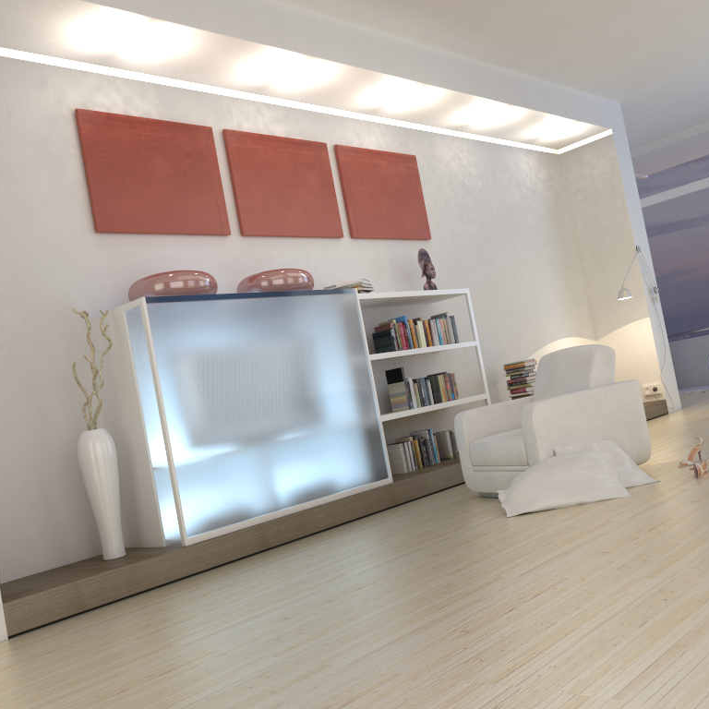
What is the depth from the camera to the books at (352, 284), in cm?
636.6
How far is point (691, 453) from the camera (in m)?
5.079
